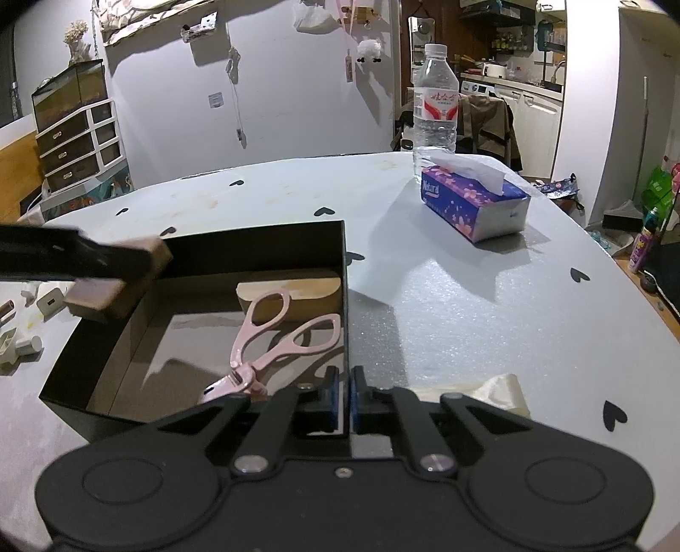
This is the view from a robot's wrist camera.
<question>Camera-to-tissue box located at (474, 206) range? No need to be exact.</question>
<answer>Looks like 308 mm.</answer>
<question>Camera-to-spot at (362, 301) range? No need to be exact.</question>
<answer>Looks like 276 mm.</answer>
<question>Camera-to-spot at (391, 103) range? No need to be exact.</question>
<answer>Looks like 1022 mm.</answer>
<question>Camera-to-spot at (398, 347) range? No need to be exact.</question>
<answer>Looks like 234 mm.</answer>
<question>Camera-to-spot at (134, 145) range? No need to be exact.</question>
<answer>Looks like 1012 mm.</answer>
